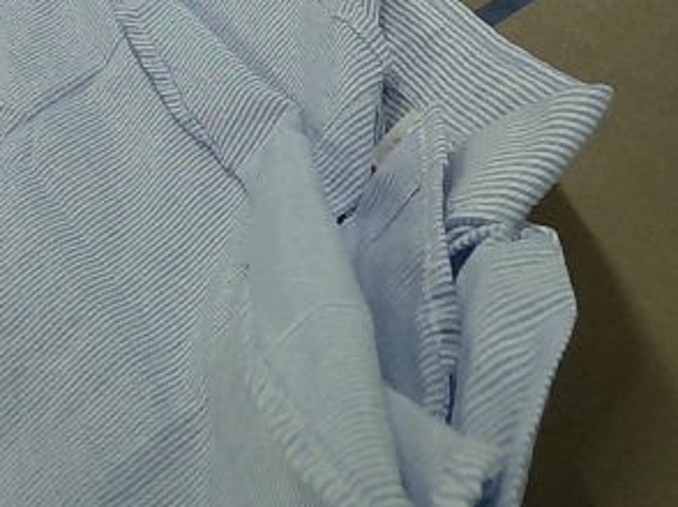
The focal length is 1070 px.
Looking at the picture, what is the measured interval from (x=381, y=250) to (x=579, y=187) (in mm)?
81

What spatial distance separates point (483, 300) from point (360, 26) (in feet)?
0.445

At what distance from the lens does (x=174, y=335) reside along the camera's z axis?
0.377m

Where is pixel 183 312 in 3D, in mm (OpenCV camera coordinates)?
(-55, 21, 378)

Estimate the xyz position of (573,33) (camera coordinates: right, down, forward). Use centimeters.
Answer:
(8.3, -7.8, 37.6)

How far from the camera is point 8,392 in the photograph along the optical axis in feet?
1.273

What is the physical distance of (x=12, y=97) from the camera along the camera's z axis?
0.443 m

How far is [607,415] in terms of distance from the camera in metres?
0.324

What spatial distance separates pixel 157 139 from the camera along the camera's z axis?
404 millimetres

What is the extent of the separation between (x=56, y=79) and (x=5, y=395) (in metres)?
0.132

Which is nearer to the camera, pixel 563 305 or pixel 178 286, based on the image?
pixel 563 305

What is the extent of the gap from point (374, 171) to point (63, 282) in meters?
0.130

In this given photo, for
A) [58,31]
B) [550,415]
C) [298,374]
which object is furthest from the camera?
[58,31]

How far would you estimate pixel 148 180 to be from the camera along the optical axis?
0.398m

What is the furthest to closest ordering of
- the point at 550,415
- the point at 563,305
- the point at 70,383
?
the point at 70,383 → the point at 550,415 → the point at 563,305

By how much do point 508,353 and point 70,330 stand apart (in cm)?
18.3

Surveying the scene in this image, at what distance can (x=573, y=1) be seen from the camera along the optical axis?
380 mm

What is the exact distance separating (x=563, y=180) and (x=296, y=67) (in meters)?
0.106

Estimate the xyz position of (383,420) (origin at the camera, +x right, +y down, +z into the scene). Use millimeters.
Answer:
(10, 36, 228)

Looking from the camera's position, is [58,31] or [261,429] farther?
[58,31]

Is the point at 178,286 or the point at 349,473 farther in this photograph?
the point at 178,286

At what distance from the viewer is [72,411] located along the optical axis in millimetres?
378

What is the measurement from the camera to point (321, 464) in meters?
0.225
